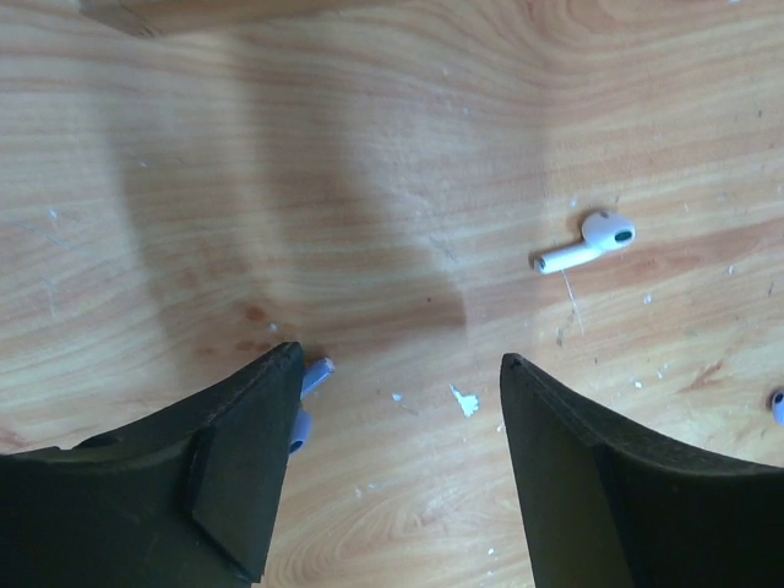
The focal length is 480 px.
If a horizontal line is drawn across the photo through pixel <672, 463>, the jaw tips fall above it.
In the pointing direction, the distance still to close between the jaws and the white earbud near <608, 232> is 3 cm.
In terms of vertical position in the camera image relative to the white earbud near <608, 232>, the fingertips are further down.
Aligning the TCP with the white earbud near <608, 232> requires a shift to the right.
